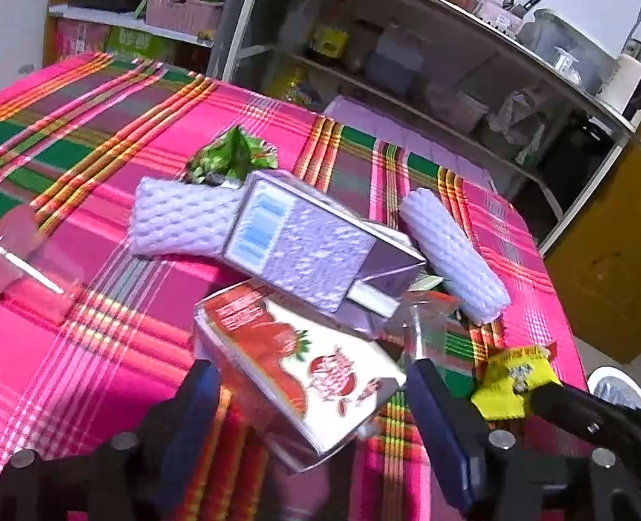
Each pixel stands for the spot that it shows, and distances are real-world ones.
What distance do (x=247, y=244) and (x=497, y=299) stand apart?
0.165m

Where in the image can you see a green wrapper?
[233,157]

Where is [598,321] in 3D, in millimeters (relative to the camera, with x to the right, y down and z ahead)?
(1100, 231, 1152)

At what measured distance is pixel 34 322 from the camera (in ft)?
0.421

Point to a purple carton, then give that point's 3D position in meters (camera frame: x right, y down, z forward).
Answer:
(314, 245), at (-0.002, -0.005, 0.132)

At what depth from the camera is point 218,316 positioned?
0.134m

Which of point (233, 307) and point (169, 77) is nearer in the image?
point (233, 307)

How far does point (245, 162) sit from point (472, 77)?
1198 mm

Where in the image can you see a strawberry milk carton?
(302, 366)

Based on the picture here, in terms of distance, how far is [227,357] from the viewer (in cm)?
12.6

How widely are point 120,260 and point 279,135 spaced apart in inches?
7.93

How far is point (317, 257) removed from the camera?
133 mm

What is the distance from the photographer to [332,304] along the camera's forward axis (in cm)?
13.6

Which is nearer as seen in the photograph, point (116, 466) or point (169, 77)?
point (116, 466)

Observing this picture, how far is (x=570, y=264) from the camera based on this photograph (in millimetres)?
1060

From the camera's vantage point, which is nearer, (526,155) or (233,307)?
(233,307)

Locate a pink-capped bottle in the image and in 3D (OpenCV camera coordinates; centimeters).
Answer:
(18, 257), at (-12.4, -0.2, 11.6)

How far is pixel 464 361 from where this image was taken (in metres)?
0.206

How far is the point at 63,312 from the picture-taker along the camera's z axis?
0.453 ft

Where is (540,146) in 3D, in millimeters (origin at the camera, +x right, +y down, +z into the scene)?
(762, -398, 1080)

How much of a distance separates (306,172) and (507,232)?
0.730 ft

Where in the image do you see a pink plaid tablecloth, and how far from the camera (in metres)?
[18,378], 0.109 metres
